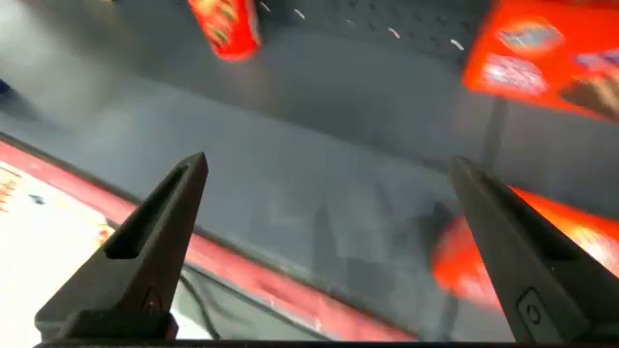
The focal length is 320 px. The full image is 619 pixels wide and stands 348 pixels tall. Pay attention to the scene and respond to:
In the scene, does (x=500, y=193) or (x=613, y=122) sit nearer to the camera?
(x=500, y=193)

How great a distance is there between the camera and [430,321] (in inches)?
9.59

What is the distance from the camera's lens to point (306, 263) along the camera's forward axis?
274 millimetres

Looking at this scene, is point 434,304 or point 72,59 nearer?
point 434,304

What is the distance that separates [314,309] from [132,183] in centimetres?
22.6

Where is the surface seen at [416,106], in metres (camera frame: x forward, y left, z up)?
(0.348, -0.119, 0.074)

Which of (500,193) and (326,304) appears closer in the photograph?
(500,193)

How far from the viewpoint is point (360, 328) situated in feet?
0.819

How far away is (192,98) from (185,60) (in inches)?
2.81

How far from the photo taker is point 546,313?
7.2 cm

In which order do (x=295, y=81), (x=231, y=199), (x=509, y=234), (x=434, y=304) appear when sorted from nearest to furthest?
(x=509, y=234) < (x=434, y=304) < (x=231, y=199) < (x=295, y=81)

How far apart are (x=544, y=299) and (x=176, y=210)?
0.098m

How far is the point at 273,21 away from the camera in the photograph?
1.408 ft

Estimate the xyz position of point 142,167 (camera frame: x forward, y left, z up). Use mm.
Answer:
(336, 178, 6)

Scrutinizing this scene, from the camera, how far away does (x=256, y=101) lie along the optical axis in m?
0.369

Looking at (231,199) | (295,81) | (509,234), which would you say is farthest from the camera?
(295,81)

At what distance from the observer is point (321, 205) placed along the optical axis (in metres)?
0.299

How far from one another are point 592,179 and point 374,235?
21.3 cm

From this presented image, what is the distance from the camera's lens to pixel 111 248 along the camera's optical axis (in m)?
0.077

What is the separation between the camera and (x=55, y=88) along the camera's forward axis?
408mm

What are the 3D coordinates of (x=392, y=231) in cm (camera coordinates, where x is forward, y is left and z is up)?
(28.1, -7.4, -5.2)

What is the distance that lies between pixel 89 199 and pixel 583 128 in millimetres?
516

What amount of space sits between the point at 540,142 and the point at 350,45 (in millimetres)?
238
